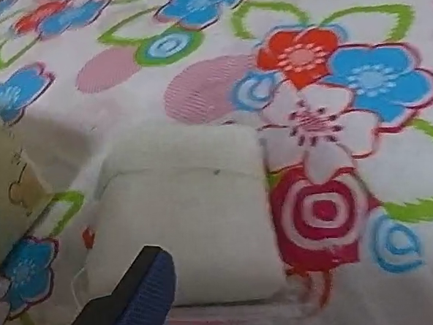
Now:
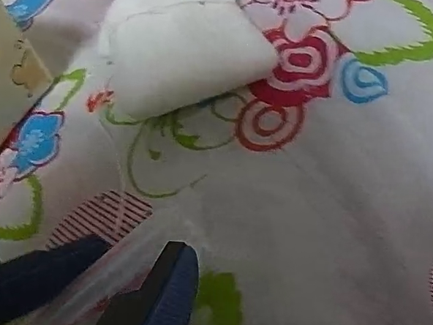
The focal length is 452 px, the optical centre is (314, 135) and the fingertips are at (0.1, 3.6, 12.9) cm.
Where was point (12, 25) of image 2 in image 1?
[6, 133]
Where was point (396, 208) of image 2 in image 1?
out of view
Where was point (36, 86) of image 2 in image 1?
[35, 203]
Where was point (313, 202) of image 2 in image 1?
out of view
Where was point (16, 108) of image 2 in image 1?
[13, 230]
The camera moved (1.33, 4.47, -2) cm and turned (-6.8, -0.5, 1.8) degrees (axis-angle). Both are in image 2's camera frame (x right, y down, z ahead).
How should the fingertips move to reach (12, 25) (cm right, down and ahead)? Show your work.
In image 1: (6, 133)
Lens distortion: too large to triangulate
Depth ≈ 19.0 cm
Right of the camera ≈ -15.6 cm
Down from the camera ≈ -5.7 cm
Offset = (right, down, depth) - fingertips = (-15.6, -5.7, 19.0) - (0.1, 3.6, 12.9) = (-15.7, -9.3, 6.1) cm
Between the fingers? no
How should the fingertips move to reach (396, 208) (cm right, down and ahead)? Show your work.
In image 1: out of view, so can't triangulate
Depth ≈ 15.8 cm
Right of the camera = (x - centre x) × depth / focal length = (396 - 314) × 15.8 / 452 = 2.9 cm
Down from the camera = (y - centre y) × depth / focal length = (208 - 135) × 15.8 / 452 = 2.6 cm
Offset = (right, down, depth) - fingertips = (2.9, 2.6, 15.8) - (0.1, 3.6, 12.9) = (2.8, -1.0, 2.9) cm
Between the fingers? no
